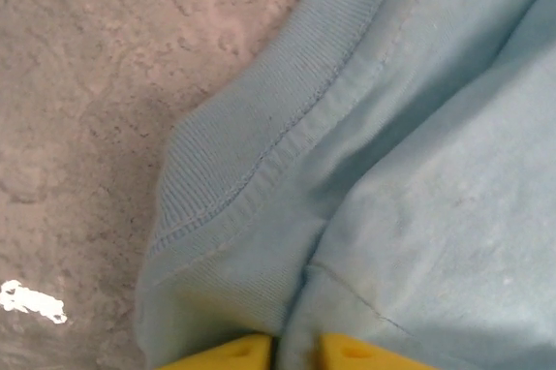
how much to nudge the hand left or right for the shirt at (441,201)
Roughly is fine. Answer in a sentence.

Taken left-right from the claw, the shirt at (441,201) is located 4 centimeters to the right.

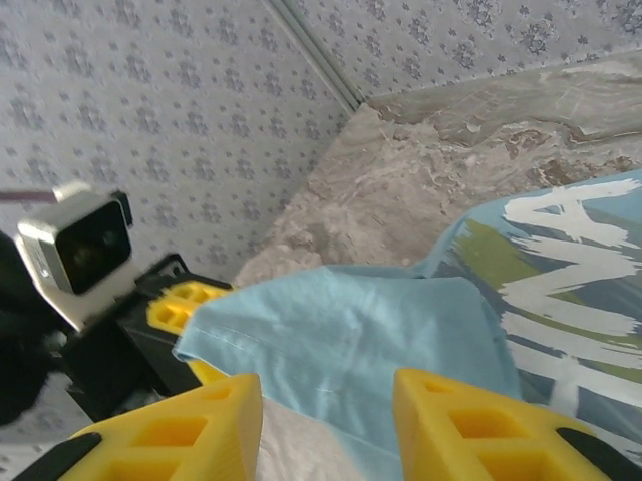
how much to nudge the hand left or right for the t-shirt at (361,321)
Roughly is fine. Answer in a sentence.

Taken left-right from the claw, the t-shirt at (361,321) is located 2 centimeters to the right.

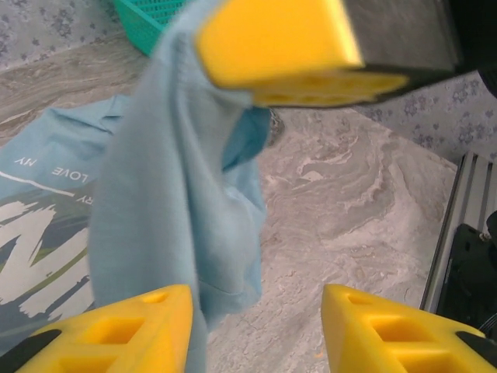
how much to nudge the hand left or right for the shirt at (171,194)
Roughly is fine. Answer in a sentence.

Taken left-right from the claw, the shirt at (171,194) is located 3 centimeters to the left.

